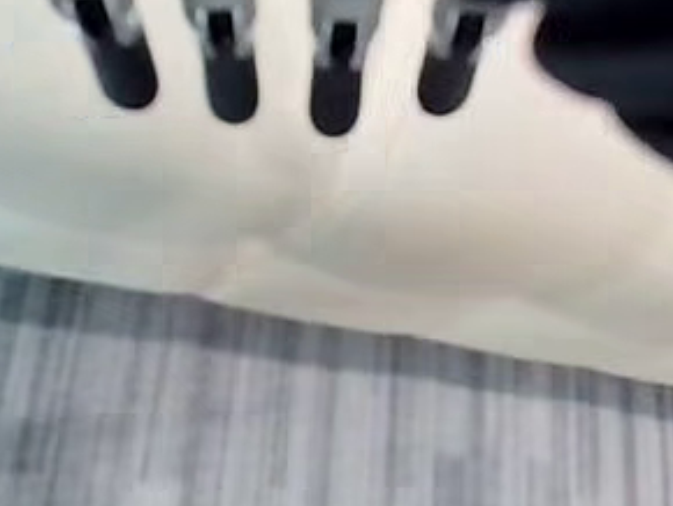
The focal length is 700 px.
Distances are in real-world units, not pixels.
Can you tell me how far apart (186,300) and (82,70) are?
0.374 m

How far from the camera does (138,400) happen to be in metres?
0.573

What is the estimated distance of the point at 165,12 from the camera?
0.259 metres

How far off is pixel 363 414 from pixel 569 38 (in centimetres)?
58.5

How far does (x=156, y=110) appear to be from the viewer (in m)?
0.263

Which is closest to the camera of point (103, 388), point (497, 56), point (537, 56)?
point (537, 56)

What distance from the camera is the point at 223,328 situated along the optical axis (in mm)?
616

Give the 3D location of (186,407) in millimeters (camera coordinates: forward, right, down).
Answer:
(588, -127, 130)

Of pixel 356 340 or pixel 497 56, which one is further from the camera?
pixel 356 340

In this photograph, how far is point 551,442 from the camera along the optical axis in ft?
2.450

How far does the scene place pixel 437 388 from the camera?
27.52 inches

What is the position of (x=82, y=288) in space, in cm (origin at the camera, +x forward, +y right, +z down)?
(57.0, -20.9, 3.0)

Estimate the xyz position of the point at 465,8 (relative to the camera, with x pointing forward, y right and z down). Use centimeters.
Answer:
(14.0, 2.6, -4.9)

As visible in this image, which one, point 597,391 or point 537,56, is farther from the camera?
point 597,391

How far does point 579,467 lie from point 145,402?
1.533ft

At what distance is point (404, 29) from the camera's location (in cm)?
29.0

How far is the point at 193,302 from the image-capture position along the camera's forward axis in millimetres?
607

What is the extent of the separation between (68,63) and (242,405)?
1.363ft

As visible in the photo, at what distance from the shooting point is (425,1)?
0.297 metres

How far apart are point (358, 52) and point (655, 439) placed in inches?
29.36

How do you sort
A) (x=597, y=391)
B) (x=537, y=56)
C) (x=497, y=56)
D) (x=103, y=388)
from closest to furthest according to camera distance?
(x=537, y=56) < (x=497, y=56) < (x=103, y=388) < (x=597, y=391)

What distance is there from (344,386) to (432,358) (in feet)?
0.336
